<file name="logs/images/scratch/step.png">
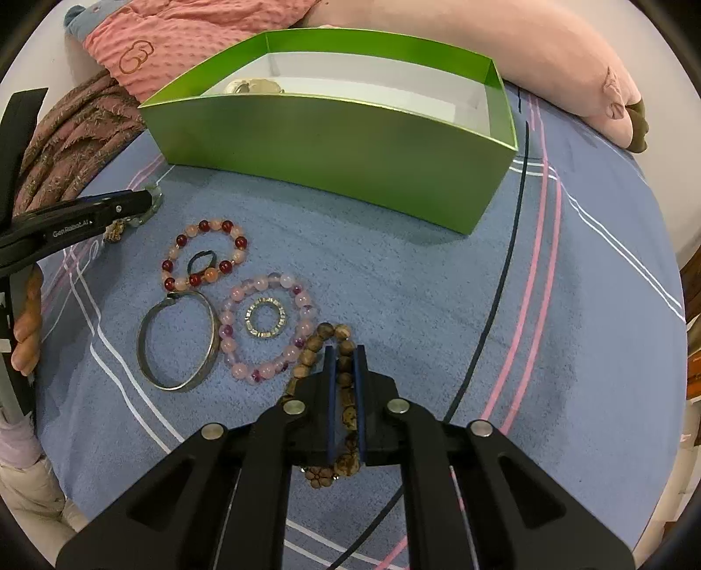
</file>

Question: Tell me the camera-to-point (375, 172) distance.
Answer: Approx. 0.143 metres.

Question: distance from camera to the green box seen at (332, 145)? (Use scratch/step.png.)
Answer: Approx. 0.135 metres.

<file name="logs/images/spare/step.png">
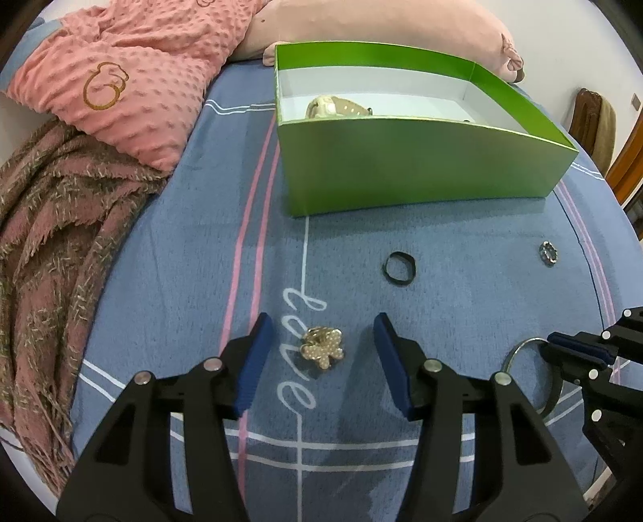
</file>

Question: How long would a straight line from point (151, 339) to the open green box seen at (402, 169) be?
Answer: Approx. 0.186 metres.

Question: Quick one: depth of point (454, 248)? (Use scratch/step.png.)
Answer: Approx. 0.156 metres.

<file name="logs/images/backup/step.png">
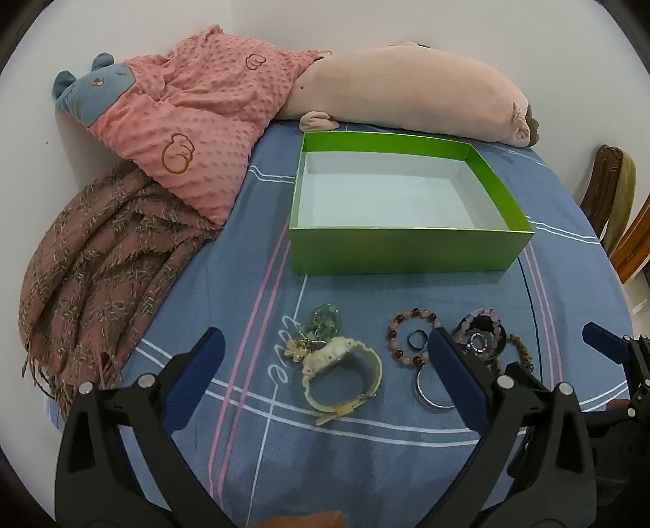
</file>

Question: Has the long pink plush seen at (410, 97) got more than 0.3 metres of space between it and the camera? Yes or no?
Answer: Yes.

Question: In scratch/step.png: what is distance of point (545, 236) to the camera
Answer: Approx. 0.160 metres.

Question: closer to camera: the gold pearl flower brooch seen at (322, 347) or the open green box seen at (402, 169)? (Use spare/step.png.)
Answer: The gold pearl flower brooch.

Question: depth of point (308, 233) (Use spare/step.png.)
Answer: Approx. 0.157 metres.

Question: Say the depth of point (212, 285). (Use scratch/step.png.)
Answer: Approx. 0.147 metres.

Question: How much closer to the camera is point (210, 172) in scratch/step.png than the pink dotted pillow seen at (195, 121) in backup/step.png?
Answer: 0.103 metres.

